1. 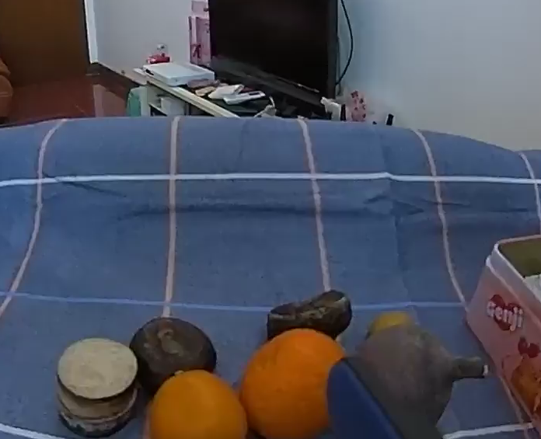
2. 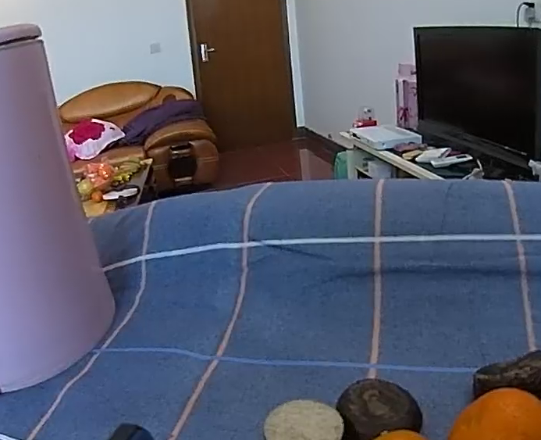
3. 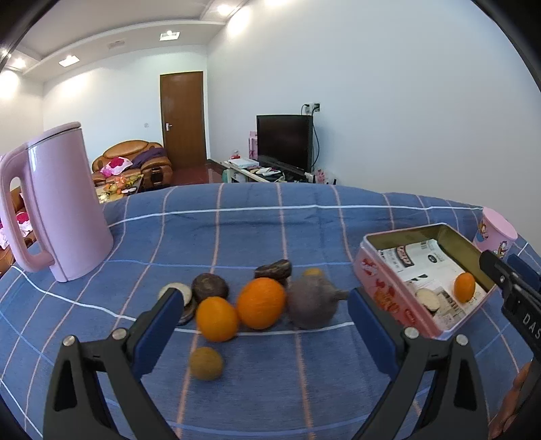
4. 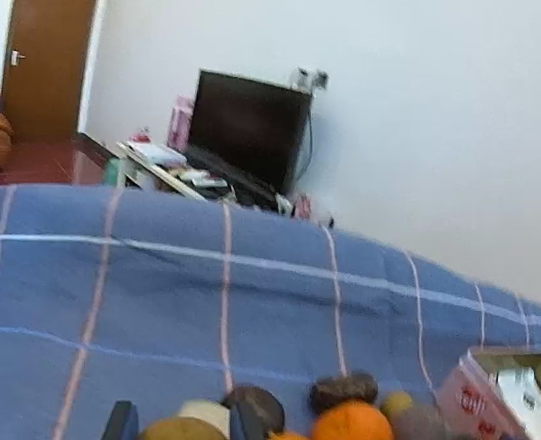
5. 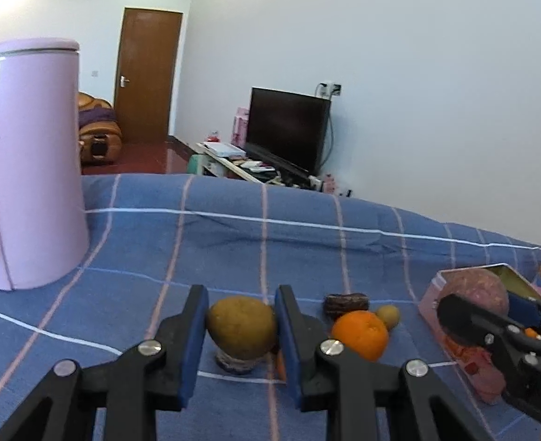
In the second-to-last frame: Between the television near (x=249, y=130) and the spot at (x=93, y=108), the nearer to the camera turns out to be the television near (x=249, y=130).
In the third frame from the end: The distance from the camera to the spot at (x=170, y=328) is 85 mm.
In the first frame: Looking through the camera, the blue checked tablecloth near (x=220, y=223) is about 289 mm away.
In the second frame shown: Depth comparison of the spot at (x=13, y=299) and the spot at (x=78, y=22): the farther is the spot at (x=78, y=22).
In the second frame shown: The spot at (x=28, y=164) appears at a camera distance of 262 mm.
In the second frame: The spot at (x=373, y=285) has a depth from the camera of 285 mm.
